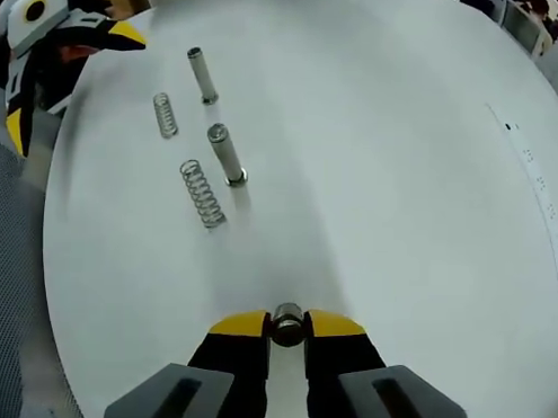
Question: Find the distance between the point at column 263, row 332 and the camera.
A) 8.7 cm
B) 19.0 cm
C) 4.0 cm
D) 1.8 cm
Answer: A)

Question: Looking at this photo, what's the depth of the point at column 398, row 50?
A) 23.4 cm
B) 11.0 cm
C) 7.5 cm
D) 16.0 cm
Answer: A)

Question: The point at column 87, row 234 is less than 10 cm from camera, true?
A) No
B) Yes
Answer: A)

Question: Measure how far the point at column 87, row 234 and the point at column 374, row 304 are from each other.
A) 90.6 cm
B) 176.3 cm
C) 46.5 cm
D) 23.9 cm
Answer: D)

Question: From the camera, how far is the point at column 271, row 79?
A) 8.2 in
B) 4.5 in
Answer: A)

